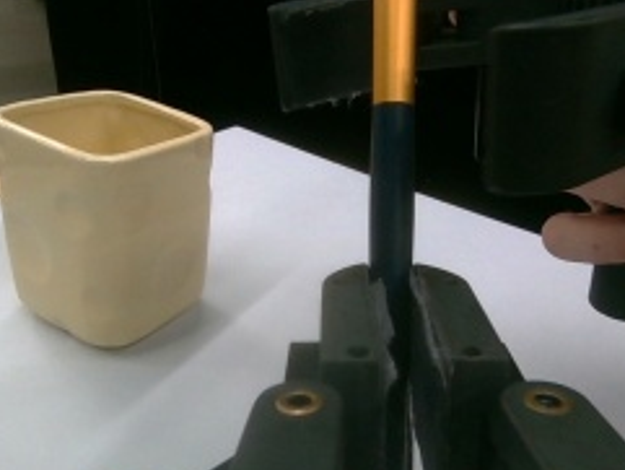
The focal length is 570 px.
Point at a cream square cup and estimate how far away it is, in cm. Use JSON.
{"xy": [133, 271], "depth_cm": 27.1}
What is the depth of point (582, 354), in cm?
37.4
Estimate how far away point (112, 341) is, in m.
0.289
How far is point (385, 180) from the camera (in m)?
0.087
